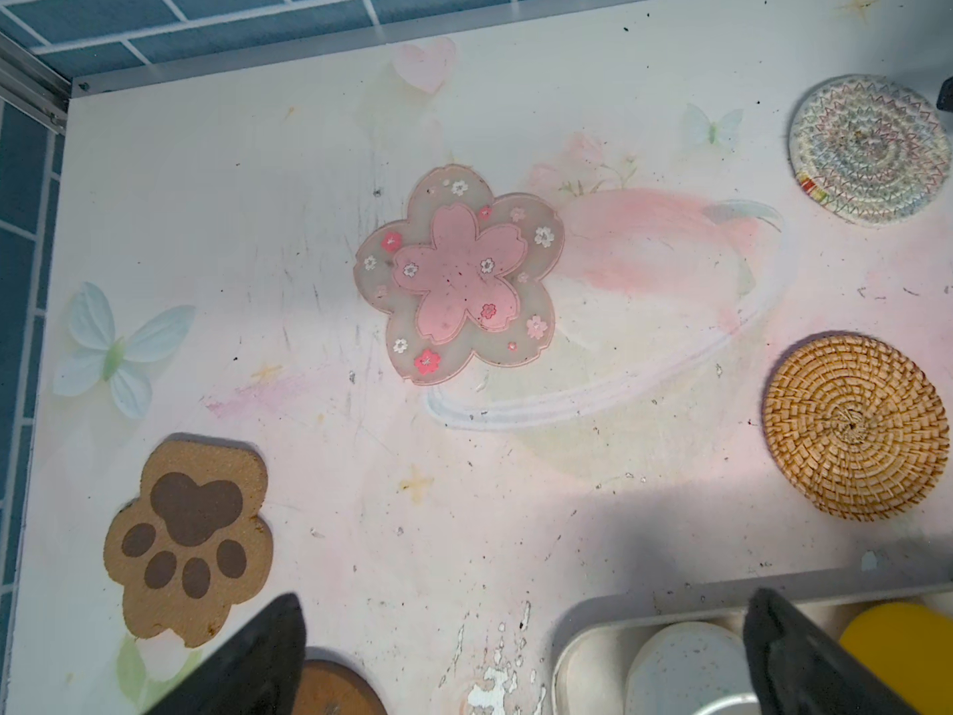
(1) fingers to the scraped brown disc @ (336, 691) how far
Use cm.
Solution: 26.3 cm
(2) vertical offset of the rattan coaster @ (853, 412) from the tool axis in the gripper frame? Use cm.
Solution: Down: 8.1 cm
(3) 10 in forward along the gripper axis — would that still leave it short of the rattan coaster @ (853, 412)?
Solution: No
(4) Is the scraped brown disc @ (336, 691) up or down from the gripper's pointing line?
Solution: Down
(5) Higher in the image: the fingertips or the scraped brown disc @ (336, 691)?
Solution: The fingertips
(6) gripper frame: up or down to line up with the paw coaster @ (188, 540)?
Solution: Down
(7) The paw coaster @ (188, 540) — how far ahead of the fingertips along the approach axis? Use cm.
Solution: 15.2 cm
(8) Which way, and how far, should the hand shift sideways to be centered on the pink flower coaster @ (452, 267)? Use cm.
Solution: Left: 5.4 cm
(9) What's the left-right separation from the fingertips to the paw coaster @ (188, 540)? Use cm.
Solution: Left: 22.9 cm
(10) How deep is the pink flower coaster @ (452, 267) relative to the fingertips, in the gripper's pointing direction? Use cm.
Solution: 25.1 cm
